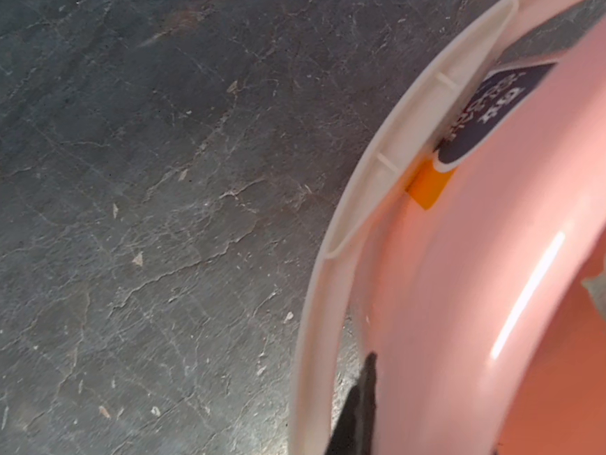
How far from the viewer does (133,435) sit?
258 mm

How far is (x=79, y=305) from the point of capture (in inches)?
9.93

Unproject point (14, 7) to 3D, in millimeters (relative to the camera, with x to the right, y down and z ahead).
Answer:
(-129, -98, 241)

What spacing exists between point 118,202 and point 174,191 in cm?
2.5

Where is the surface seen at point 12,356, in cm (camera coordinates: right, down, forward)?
(-12.3, 5.0, 25.3)

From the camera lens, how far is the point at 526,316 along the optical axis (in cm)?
5.8

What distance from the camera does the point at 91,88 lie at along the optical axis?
0.24 metres

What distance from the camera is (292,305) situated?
0.26 metres

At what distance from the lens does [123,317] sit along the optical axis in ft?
0.83

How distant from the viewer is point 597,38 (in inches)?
2.22

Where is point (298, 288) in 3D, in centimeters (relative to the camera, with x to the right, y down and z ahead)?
(0.1, 2.8, 25.5)

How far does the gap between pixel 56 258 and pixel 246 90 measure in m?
0.11

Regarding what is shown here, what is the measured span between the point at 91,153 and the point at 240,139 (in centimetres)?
6.7

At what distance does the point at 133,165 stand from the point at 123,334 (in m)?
0.07

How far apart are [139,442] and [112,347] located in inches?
1.72

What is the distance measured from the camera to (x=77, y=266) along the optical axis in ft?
0.82

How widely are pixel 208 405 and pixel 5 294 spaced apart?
102 mm

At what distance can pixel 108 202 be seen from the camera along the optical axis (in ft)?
0.82
